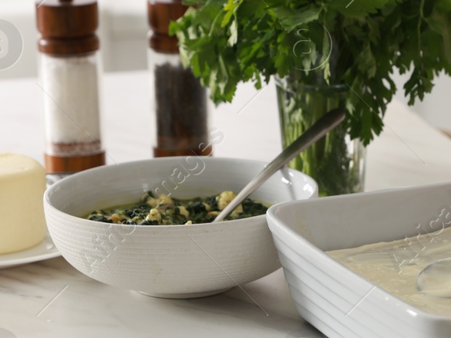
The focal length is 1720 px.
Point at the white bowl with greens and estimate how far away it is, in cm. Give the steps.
Pixel: (168, 226)
Edges: (50, 226), (316, 191)
Apparent size = √((316 - 50)² + (226 - 191)²) = 268 px
True size ≈ 19.0 cm
Distance from the camera = focal length · true size / apparent size = 1720 · 19.0 / 268 = 121.9 cm
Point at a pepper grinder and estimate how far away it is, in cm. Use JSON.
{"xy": [71, 80], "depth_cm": 141.5}
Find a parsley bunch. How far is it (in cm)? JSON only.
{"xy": [326, 9], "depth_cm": 127.7}
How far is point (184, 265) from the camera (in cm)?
120.1
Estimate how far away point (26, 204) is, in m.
1.315
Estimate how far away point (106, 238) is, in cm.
119.1
